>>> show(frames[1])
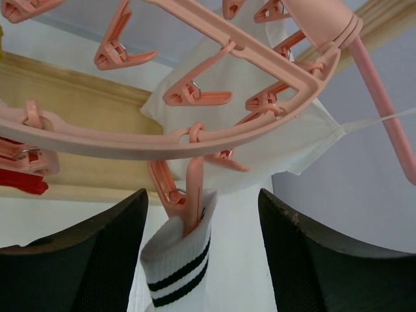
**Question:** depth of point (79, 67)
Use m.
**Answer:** 0.536 m

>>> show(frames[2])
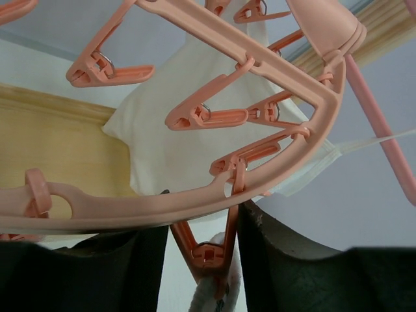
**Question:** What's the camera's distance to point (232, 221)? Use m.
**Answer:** 0.120 m

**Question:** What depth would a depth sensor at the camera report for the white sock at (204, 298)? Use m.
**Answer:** 0.108 m

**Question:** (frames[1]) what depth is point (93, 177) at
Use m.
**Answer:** 0.478 m

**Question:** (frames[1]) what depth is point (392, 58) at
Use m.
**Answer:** 0.542 m

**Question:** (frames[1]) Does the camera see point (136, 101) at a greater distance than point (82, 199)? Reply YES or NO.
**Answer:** YES

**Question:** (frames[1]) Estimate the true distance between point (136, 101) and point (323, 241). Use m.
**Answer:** 0.534 m

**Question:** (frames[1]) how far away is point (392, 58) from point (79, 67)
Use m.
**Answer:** 0.670 m

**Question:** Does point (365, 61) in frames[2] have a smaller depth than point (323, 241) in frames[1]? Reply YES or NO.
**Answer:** NO

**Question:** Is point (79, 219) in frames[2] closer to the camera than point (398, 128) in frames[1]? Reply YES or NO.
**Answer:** YES

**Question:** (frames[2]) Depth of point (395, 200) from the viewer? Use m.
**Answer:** 0.483 m

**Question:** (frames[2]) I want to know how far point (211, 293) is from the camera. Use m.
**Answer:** 0.109 m

